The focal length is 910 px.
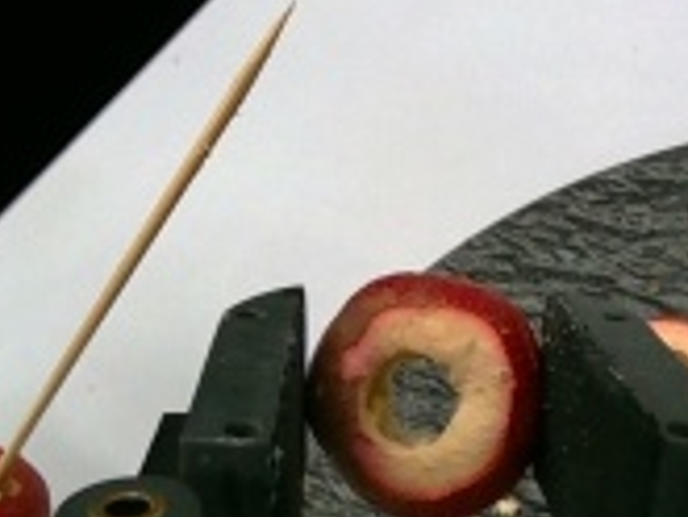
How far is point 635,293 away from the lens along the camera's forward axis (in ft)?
0.66

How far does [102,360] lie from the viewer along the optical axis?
335mm

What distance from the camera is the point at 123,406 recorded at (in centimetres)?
30.9

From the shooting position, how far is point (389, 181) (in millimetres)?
311

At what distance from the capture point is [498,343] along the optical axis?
0.317ft

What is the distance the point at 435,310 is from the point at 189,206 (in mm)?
293

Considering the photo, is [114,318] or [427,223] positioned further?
[114,318]

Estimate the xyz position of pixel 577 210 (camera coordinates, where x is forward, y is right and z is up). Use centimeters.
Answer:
(22.0, 5.6, 1.1)

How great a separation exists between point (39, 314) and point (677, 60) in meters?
0.27

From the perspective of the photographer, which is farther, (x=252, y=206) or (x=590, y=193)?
(x=252, y=206)

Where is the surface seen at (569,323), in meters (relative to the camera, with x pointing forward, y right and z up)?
(0.095, 0.024, -0.007)

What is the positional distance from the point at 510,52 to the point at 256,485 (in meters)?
0.27

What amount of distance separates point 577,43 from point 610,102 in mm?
38

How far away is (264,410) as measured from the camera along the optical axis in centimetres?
7.9

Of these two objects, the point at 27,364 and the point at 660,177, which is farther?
the point at 27,364

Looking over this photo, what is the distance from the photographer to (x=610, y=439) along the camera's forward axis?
82mm

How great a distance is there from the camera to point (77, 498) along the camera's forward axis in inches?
2.79

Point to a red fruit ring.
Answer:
(423, 389)
